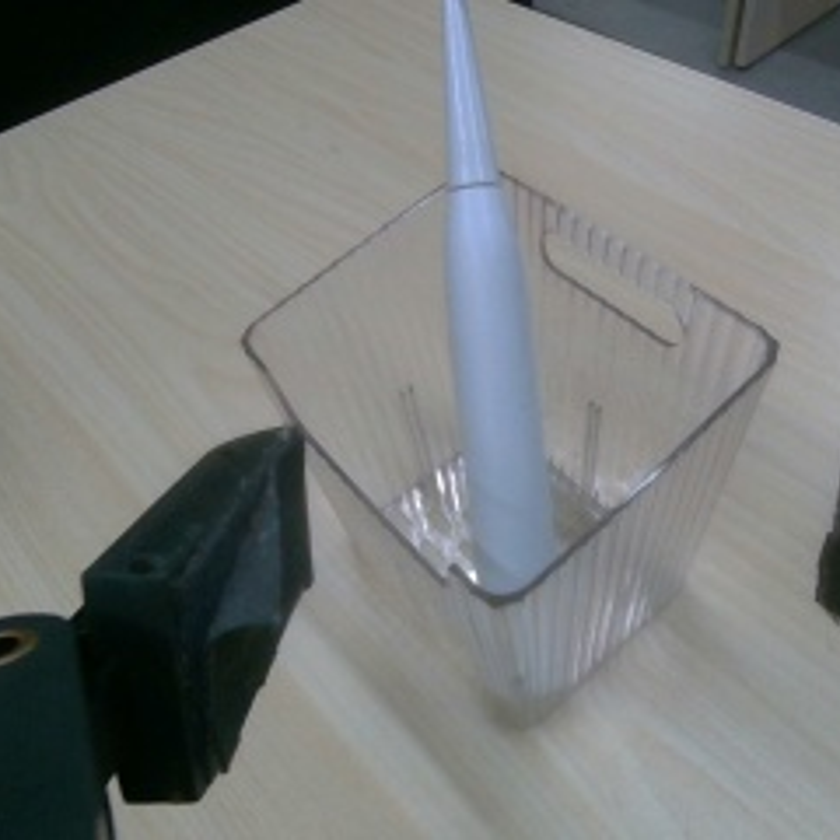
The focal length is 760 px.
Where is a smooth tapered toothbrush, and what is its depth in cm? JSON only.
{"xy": [488, 351], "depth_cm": 21.2}
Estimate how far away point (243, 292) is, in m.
0.372
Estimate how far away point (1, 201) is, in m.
0.435
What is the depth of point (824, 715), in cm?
23.5
